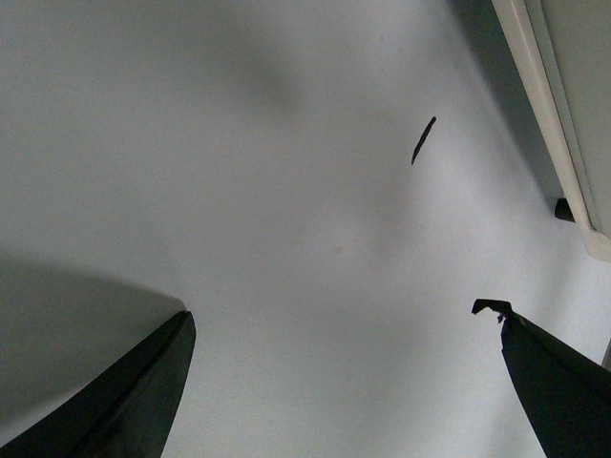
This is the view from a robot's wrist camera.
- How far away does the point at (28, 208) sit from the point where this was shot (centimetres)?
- 7.6 centimetres
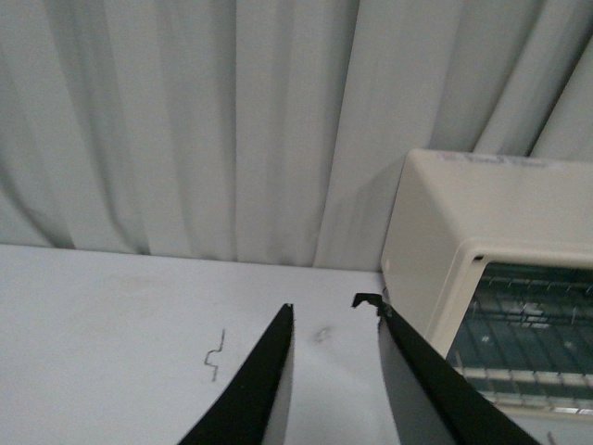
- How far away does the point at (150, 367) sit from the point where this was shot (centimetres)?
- 41.1 centimetres
